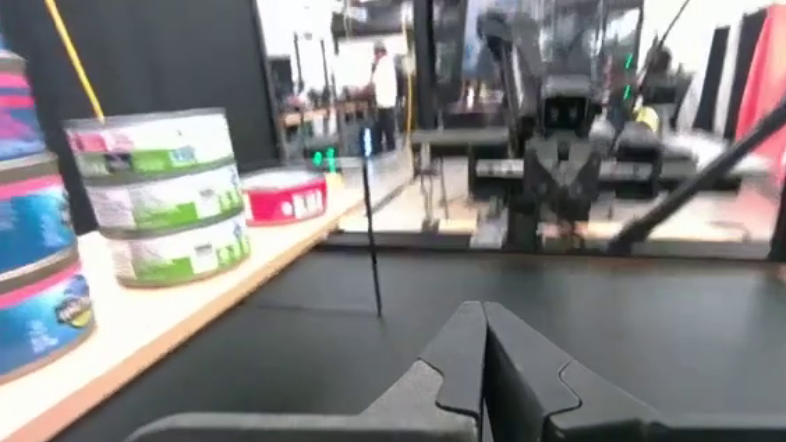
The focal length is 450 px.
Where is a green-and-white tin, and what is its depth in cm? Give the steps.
Position in the image: (148, 205)
Edge pixels: (162, 180), (167, 228)
Apparent size = √((167 - 162)² + (228 - 180)²) = 48 px
Real size ≈ 2.7 cm
Distance = focal length × real size / apparent size = 450 × 2.7 / 48 = 25.3 cm
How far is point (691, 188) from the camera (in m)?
0.637
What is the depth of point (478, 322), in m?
0.092
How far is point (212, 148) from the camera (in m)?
0.269
